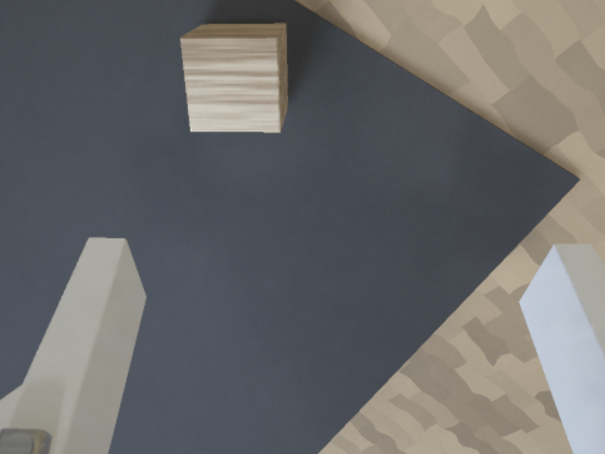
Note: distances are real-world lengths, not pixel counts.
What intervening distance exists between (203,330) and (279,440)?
78 mm

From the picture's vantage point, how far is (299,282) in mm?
215

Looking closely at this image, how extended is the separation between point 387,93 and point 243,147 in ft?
0.182

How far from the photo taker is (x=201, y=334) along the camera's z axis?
0.233 meters

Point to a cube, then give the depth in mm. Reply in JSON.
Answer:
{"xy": [236, 77], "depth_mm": 146}

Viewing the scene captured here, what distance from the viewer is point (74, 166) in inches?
7.65

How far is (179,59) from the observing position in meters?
0.172

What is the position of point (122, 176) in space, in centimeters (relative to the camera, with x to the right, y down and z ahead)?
(-7.1, -2.0, 19.5)

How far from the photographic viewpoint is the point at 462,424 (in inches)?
10.01

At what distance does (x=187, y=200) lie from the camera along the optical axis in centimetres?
19.9

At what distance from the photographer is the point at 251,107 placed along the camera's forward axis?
0.150m

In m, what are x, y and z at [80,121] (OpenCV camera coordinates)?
(-0.083, -0.040, 0.185)

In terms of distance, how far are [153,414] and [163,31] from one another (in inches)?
7.44

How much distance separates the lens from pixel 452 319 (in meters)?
0.223
